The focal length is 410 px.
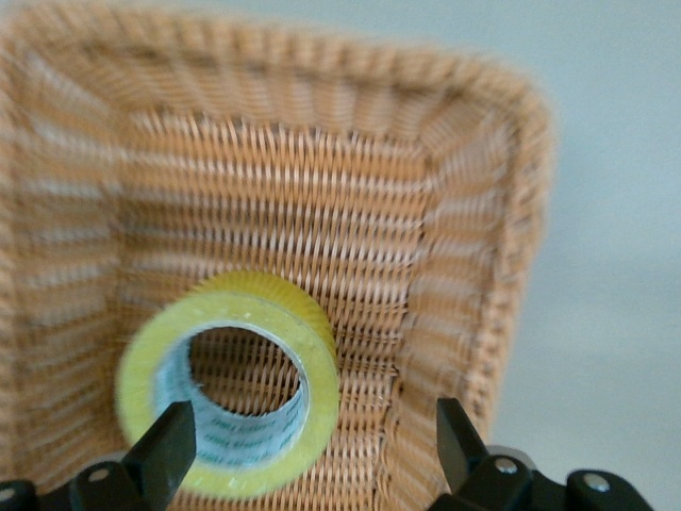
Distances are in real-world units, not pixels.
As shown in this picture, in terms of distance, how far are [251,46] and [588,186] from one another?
0.202 m

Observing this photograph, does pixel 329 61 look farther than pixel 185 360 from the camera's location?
No

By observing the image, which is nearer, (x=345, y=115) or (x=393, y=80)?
(x=393, y=80)

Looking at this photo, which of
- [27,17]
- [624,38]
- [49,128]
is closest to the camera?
[27,17]

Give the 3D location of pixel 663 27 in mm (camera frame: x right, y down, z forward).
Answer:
(177, -127, 227)

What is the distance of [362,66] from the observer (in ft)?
0.576

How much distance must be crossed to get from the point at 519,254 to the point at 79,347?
0.773 ft

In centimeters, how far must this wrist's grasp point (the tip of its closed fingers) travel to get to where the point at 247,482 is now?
6.7

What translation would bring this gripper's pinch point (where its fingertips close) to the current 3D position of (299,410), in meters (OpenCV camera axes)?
(-0.012, 0.019, 0.047)

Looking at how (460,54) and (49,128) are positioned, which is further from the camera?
(49,128)

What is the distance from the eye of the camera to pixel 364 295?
24.5 cm

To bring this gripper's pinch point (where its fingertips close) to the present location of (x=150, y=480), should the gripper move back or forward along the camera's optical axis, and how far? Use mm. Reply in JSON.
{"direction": "back", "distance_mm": 49}

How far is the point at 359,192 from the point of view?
235 mm

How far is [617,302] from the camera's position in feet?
0.835

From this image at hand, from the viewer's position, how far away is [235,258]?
240 mm

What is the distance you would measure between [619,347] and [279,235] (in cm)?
22.5

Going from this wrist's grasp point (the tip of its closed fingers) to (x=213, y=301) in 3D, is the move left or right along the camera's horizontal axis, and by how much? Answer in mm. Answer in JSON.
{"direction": "left", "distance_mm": 45}

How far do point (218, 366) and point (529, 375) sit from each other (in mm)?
196

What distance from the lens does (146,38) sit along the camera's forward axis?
17.5 cm

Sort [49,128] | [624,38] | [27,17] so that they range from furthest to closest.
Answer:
[624,38]
[49,128]
[27,17]

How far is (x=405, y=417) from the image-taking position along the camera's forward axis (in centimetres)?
23.9

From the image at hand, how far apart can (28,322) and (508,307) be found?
22.8 centimetres

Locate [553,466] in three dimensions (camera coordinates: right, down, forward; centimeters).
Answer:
(14.1, 14.0, 27.3)

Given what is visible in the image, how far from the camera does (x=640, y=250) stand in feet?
0.817

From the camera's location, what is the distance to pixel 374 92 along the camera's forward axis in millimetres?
190

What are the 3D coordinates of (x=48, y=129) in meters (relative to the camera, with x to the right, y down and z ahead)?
(-0.139, -0.060, 0.193)

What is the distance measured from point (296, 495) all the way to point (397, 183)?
0.210 meters
